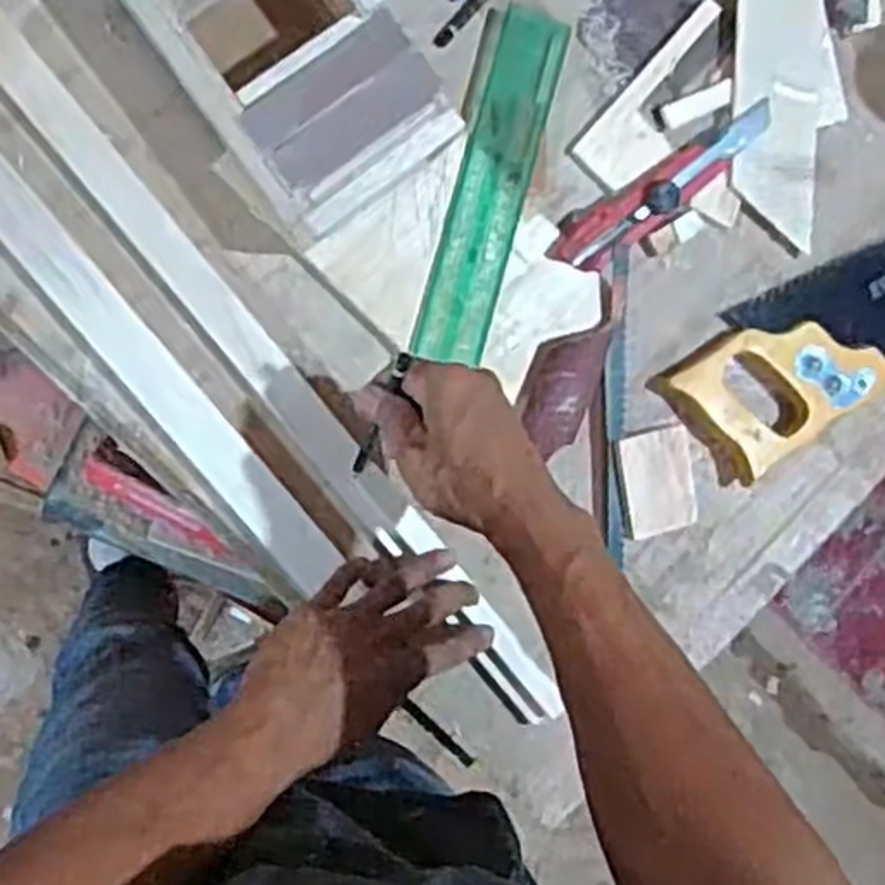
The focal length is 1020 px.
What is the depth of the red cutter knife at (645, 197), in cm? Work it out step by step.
Edge pixels: (550, 259), (769, 117)
Actual size across the line of sight ≈ 17.2 cm
Apparent size = √((769 - 550)² + (259 - 117)²) = 261 px
Depth = focal length · actual size / apparent size = 1020 · 17.2 / 261 = 67.2 cm
